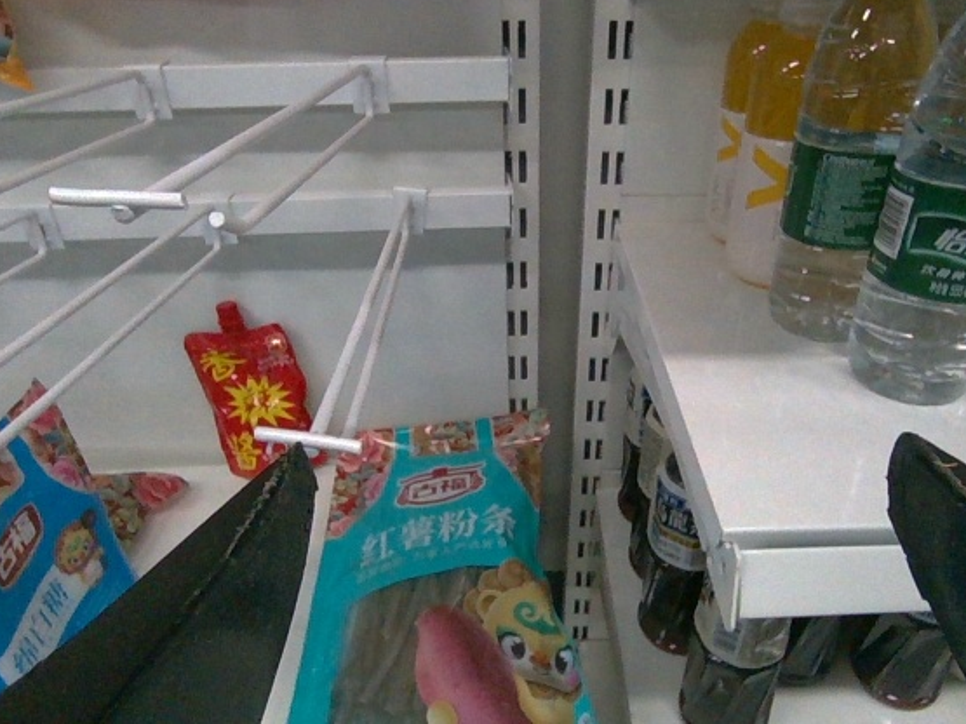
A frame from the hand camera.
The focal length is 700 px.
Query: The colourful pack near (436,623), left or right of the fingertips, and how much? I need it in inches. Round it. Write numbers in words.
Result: three inches to the left
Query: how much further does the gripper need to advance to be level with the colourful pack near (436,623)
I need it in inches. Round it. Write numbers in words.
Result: nine inches
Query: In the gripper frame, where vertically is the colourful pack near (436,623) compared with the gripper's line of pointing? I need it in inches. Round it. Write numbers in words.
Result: thirteen inches down
